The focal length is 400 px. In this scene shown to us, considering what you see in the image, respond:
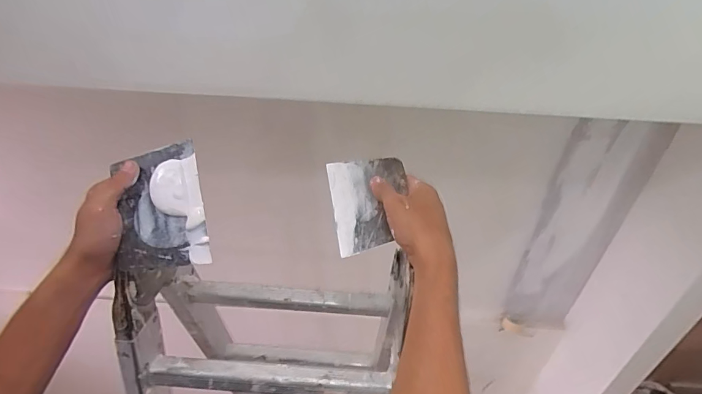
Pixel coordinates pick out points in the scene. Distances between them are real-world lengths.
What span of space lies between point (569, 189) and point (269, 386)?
135.0cm

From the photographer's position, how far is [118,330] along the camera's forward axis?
43.4 centimetres

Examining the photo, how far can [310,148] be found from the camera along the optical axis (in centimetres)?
130.5

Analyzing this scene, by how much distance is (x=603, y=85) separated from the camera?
2.698 feet

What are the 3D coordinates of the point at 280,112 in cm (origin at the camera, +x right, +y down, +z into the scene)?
(-20.4, -24.6, 114.7)

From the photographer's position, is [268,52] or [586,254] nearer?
[268,52]

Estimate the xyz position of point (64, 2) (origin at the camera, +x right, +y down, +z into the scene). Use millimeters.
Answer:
(-479, -325, 659)

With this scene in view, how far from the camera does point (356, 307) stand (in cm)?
59.0

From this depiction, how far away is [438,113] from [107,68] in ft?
2.797

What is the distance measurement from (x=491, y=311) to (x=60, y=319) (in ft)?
5.631

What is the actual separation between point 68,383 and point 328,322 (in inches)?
64.23

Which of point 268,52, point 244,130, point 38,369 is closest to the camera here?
point 38,369

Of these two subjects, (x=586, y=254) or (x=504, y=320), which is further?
(x=504, y=320)

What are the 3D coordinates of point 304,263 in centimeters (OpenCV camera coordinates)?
(-19.0, 27.5, 162.1)

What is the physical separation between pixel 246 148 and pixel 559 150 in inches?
40.96

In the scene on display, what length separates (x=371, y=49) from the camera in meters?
0.674

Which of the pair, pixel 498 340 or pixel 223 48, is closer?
pixel 223 48

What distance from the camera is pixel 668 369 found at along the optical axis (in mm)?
2053

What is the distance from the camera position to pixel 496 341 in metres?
1.816

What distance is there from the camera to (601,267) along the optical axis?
169.3cm

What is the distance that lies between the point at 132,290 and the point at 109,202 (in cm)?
10.4

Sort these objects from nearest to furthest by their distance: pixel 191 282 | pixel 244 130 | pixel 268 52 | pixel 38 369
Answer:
pixel 38 369, pixel 191 282, pixel 268 52, pixel 244 130

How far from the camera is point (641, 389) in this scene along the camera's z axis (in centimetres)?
203.5
